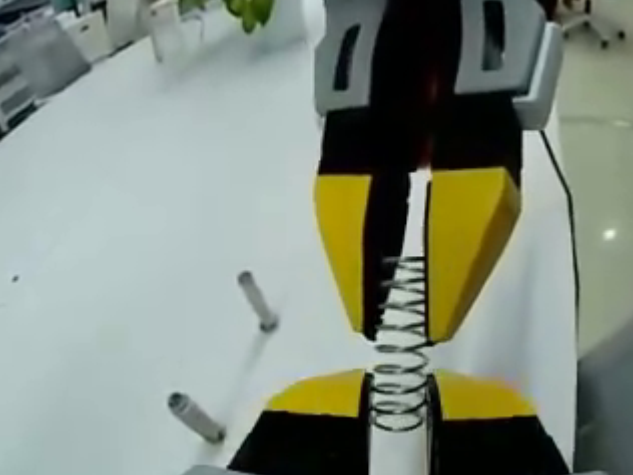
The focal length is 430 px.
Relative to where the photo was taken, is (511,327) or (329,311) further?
(329,311)

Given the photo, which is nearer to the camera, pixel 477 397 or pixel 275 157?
pixel 477 397

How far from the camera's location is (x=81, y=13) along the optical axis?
317.9 centimetres

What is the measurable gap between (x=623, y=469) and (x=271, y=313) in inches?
10.57

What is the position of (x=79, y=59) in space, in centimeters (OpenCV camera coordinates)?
(-143.9, -94.2, 203.3)

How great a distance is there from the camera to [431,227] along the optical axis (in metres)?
0.106

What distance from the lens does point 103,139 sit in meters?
0.668

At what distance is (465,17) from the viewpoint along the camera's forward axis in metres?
0.109

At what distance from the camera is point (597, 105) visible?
1.778m

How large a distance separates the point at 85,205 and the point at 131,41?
1145mm

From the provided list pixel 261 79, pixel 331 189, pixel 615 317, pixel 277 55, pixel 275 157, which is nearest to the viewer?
pixel 331 189

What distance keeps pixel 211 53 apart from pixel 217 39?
116 millimetres

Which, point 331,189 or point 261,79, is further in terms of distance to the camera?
point 261,79

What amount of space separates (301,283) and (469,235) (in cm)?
25.8

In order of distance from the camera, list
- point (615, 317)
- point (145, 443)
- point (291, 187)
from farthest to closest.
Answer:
point (615, 317)
point (291, 187)
point (145, 443)

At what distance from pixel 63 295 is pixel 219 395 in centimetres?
23.8

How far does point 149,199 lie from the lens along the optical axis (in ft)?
1.620

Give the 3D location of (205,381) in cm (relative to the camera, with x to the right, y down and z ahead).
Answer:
(-8.7, 10.9, 30.1)

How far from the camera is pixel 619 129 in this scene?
160.5 centimetres

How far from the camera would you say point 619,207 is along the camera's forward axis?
1.300 meters

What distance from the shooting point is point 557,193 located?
0.350 meters

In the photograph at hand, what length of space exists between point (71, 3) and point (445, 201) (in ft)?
14.487

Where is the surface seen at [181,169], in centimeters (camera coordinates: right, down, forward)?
(-17.8, -8.2, 52.8)
